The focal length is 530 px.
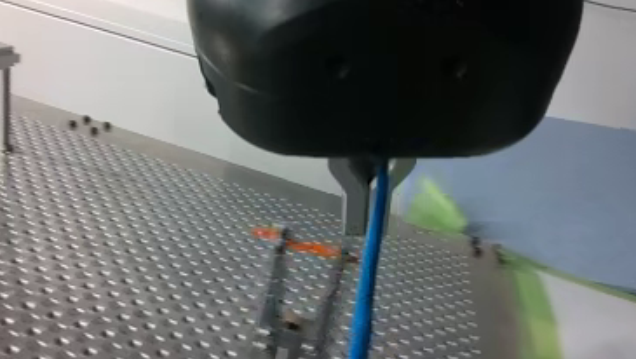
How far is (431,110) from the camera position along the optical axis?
0.08 m

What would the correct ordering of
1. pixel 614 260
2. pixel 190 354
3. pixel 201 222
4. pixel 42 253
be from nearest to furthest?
pixel 190 354, pixel 42 253, pixel 201 222, pixel 614 260

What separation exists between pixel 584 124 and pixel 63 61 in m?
1.13

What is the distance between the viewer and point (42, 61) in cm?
123.5

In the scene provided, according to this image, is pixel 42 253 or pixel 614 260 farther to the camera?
pixel 614 260

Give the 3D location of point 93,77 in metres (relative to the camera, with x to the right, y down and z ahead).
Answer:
(-0.510, -0.231, 1.222)

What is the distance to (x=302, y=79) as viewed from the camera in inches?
3.15

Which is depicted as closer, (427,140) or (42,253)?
(427,140)

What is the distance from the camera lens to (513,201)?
800mm

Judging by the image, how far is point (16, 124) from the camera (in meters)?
0.65

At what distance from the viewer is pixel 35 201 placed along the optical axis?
1.638 ft

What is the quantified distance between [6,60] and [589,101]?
3.710ft

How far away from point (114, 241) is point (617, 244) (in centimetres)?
64.7

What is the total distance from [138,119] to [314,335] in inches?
44.02

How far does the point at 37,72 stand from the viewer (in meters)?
1.25

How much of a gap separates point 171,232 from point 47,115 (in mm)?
318

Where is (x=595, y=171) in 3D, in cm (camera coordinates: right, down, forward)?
(47.1, -1.3, 89.8)

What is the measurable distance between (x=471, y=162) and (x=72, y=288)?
670 mm

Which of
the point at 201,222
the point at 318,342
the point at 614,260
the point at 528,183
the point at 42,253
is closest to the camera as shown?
the point at 318,342

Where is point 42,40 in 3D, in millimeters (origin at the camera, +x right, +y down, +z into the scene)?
(-620, -312, 1218)

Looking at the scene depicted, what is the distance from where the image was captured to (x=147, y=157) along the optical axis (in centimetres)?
65.3

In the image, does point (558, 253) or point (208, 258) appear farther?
point (558, 253)

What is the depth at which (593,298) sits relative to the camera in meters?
0.60
